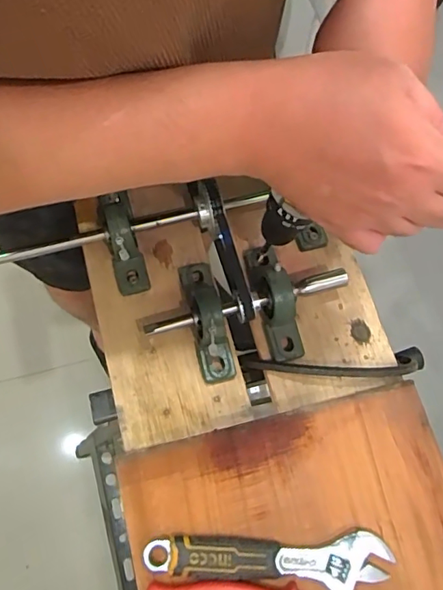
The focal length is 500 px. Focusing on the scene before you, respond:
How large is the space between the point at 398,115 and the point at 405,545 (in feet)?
1.192

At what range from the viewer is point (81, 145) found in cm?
26.0

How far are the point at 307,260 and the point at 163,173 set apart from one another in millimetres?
301

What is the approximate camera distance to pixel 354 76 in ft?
0.845

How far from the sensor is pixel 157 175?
277 mm

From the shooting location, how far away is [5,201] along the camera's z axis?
0.266m

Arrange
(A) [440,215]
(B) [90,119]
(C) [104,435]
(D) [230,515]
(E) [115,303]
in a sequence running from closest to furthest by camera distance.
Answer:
(B) [90,119] < (A) [440,215] < (D) [230,515] < (E) [115,303] < (C) [104,435]

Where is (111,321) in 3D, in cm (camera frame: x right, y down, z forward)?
(-11.4, 2.8, 51.7)

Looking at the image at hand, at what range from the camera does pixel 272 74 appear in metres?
0.255

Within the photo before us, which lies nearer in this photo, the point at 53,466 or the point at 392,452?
the point at 392,452

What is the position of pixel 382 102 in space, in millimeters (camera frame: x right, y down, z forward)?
(85, -101, 258)

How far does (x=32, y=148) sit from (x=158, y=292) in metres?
0.282

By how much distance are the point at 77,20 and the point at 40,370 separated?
1.174m

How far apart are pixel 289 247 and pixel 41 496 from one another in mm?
985

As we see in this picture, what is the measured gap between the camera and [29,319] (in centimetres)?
129.0

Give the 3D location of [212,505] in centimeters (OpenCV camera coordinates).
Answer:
(-0.8, 18.3, 43.9)

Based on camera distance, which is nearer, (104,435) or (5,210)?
(5,210)

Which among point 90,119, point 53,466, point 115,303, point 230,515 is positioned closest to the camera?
point 90,119

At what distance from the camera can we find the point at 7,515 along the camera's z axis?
1165 mm

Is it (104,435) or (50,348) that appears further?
(50,348)

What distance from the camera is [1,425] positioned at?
3.986 feet

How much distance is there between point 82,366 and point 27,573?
474 mm

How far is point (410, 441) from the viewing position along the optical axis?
18.28 inches
